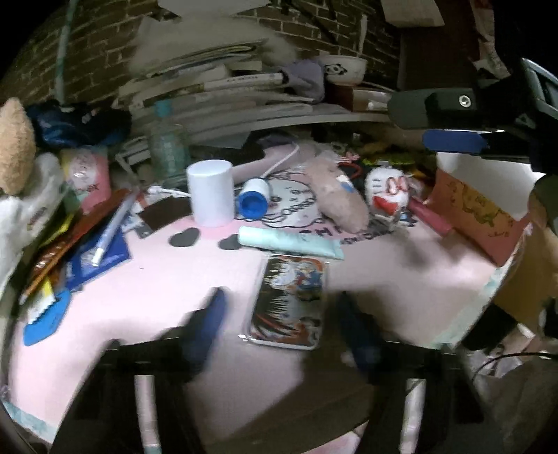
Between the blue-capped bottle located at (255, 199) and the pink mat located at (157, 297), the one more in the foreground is the pink mat.
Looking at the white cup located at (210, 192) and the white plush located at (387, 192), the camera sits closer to the white cup.
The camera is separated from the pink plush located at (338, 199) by 17.2 centimeters.
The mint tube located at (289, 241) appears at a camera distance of 16.3 centimeters.
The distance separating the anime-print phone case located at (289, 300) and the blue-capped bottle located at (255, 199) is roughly 10.2 centimeters.
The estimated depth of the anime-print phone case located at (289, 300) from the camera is 12.8 centimeters.
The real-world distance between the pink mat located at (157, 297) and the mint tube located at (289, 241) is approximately 10.6 centimeters.
